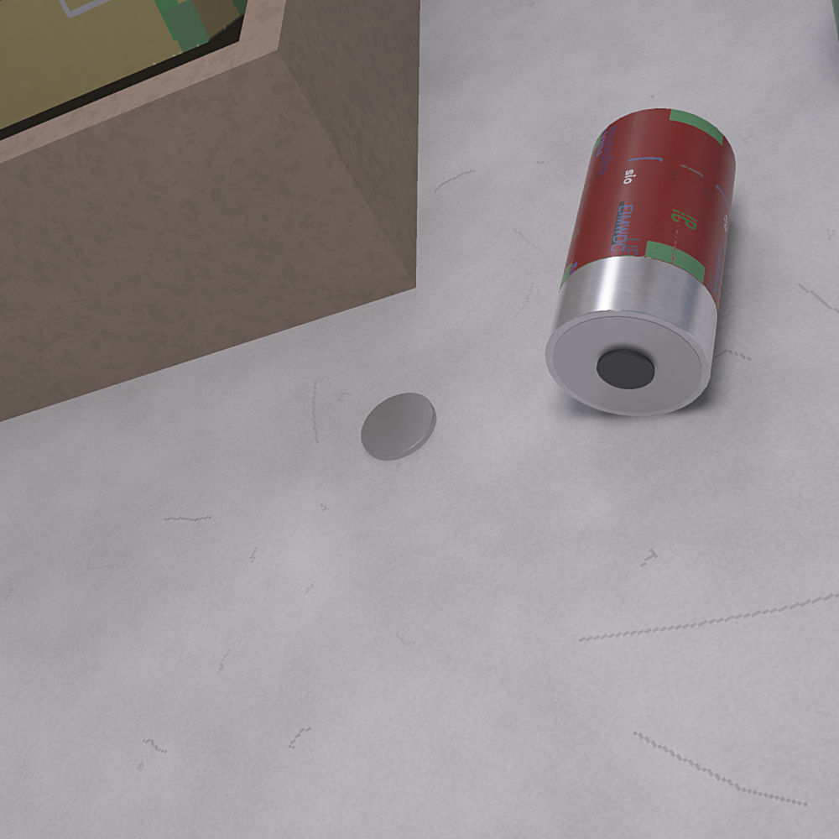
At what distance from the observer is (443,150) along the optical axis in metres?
0.333

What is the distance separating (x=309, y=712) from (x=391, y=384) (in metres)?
0.086

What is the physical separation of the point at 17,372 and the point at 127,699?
0.117 m

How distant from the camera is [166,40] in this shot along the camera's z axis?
0.369 meters

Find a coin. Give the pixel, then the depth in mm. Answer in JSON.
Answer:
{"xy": [398, 426], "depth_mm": 265}

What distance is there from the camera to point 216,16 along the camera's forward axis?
1.239 feet

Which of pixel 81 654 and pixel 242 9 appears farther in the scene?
pixel 242 9

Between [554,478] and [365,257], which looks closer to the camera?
[554,478]

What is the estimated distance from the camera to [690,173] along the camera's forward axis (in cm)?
23.8

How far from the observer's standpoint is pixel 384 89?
0.321 m

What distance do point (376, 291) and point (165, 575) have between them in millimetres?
91

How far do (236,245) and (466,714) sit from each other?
0.448ft

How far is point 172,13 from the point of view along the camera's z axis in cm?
36.5

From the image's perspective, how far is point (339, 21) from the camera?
0.974 feet

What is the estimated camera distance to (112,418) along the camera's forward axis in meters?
0.317

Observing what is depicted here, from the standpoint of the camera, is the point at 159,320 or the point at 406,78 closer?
the point at 159,320

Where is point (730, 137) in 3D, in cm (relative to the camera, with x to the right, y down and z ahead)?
(7.8, -7.1, 28.4)

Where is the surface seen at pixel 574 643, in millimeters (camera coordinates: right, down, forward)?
(29, 42, 212)
